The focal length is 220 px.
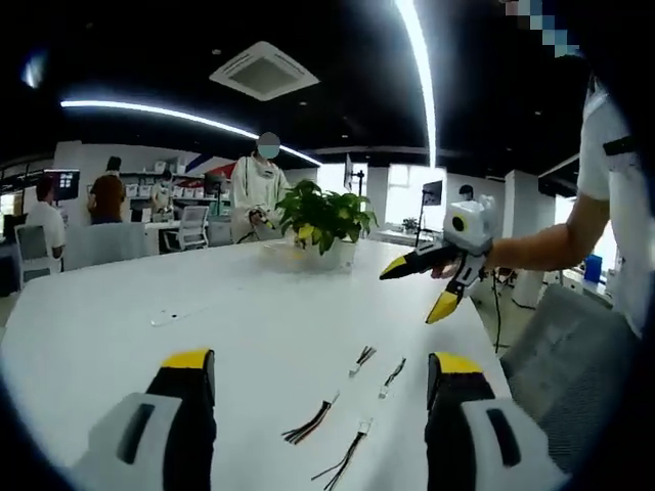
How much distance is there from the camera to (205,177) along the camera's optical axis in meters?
3.534

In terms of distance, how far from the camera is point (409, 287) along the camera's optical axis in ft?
2.162

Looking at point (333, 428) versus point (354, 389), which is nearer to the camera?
point (333, 428)

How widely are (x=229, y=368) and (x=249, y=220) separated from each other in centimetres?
130.8

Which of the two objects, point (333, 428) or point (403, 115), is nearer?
point (333, 428)

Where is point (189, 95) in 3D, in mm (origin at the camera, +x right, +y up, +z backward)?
(-2151, 2534, -2219)

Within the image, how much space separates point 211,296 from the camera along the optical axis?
18.28 inches

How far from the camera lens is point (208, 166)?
5178mm

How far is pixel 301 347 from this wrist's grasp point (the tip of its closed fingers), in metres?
0.218

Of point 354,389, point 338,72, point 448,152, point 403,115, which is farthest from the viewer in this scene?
point 448,152

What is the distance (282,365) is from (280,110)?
406.6 centimetres

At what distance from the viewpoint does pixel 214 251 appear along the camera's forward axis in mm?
959

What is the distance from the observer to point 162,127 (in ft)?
10.533

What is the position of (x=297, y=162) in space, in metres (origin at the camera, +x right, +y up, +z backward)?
(-0.828, 2.789, -6.079)

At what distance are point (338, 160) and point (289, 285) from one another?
573.8 cm

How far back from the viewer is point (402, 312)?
47.3 cm

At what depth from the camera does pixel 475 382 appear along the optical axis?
0.066 metres

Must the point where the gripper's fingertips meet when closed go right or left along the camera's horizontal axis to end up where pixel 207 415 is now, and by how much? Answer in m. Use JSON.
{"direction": "left", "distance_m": 0.044}

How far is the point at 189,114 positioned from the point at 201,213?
2.266 m

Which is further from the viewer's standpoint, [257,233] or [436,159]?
[436,159]

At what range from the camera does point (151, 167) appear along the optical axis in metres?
3.630

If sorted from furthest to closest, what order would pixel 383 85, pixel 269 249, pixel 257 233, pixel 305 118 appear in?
pixel 305 118, pixel 383 85, pixel 257 233, pixel 269 249

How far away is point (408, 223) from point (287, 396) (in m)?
4.212

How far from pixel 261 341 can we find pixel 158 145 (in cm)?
602.3

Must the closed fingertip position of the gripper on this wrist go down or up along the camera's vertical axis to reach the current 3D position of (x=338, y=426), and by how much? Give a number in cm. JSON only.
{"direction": "down", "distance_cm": 12.8}

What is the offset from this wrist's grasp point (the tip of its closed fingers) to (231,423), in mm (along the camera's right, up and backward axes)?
(-92, -122, -29)

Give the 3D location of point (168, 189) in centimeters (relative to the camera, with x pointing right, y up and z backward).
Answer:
(-302.8, 125.3, -324.2)
